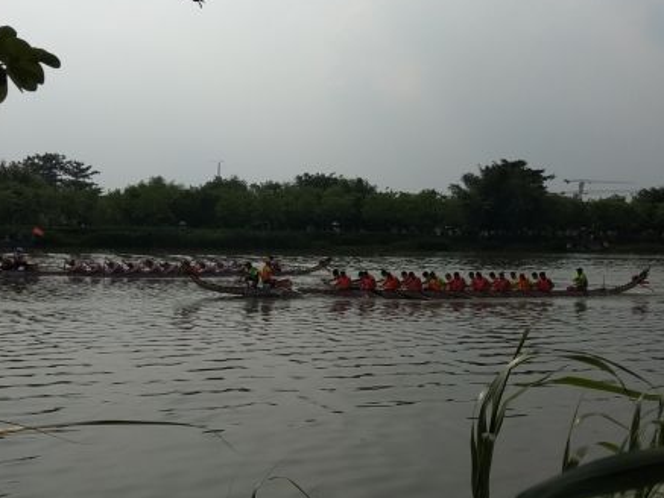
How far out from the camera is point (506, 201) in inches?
2636

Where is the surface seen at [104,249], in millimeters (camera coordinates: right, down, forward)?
(-14212, 47, 51726)

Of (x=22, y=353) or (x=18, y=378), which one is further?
(x=22, y=353)

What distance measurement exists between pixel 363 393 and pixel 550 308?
12732 mm

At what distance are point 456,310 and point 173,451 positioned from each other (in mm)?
14815

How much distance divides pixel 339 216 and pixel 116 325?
4932 centimetres

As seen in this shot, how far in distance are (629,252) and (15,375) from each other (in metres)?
57.4

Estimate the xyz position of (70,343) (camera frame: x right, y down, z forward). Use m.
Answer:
(-5.10, 1.85, 16.22)

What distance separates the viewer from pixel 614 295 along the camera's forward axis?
26.3 meters

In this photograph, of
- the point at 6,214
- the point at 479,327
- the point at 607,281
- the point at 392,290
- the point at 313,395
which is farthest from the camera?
the point at 6,214

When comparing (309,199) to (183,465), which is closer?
(183,465)

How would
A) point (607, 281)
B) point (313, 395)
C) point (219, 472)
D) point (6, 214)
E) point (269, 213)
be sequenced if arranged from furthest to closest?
point (269, 213) > point (6, 214) > point (607, 281) > point (313, 395) > point (219, 472)

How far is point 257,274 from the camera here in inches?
994

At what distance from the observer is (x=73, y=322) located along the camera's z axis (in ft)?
63.8

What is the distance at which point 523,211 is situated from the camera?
67.0 meters

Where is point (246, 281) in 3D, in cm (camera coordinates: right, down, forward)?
(-258, 99, 2526)

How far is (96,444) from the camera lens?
921 centimetres

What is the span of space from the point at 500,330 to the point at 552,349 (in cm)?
1669

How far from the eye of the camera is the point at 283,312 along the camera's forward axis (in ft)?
72.5

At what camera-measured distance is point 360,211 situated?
68680 mm

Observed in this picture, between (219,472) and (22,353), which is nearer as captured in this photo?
(219,472)

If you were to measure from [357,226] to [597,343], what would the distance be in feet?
170

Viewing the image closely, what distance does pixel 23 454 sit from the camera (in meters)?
8.75
